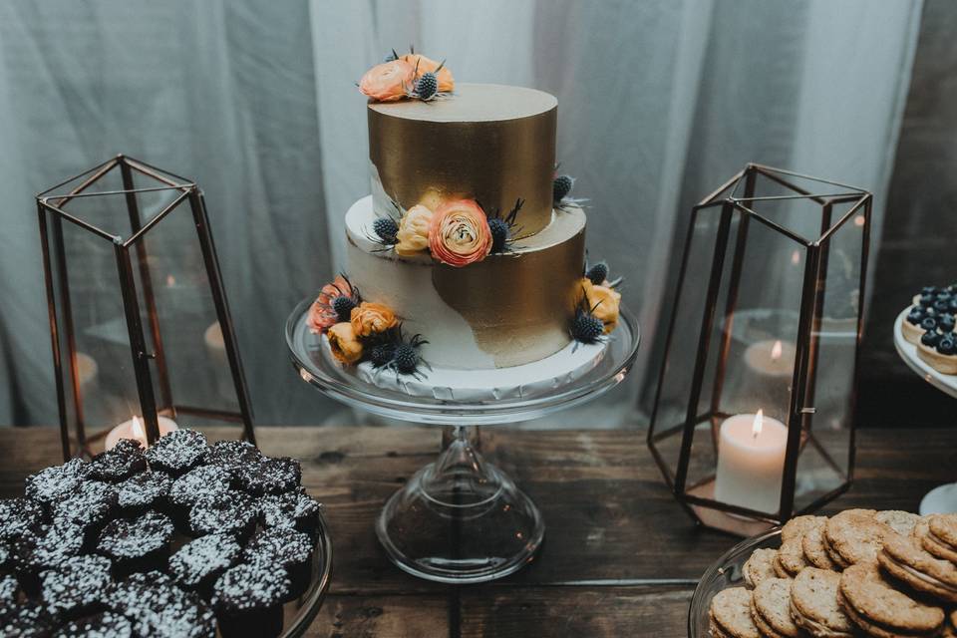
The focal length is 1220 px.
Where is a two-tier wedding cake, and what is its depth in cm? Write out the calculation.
Location: (465, 245)
Opposite edges: (435, 63), (488, 395)
Span in the image = √((488 - 435)² + (395 - 63)²) = 336 px
True span ≈ 25.9 cm
Depth = focal length × true span / span in the image = 1220 × 25.9 / 336 = 94.0 cm
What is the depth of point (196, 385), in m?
1.108
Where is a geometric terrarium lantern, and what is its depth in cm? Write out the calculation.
Location: (765, 350)
Opposite edges: (735, 532), (792, 173)
Span in the image = √((792 - 735)² + (532 - 173)²) = 363 px
True span ≈ 30.7 cm
Depth = focal length × true span / span in the image = 1220 × 30.7 / 363 = 103.2 cm
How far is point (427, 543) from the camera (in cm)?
104.3
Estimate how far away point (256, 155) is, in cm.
126.6
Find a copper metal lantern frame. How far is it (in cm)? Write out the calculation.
Location: (802, 340)
Opposite edges: (728, 528), (791, 172)
Span in the image = √((791 - 728)² + (528 - 172)²) = 362 px
True span ≈ 29.6 cm
Depth = focal length × true span / span in the image = 1220 × 29.6 / 362 = 99.8 cm
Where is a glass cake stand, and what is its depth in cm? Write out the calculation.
Location: (460, 480)
Opposite edges: (295, 367), (534, 504)
Span in the image = √((534 - 295)² + (504 - 367)²) = 275 px
True span ≈ 23.6 cm
Depth = focal length × true span / span in the image = 1220 × 23.6 / 275 = 104.7 cm
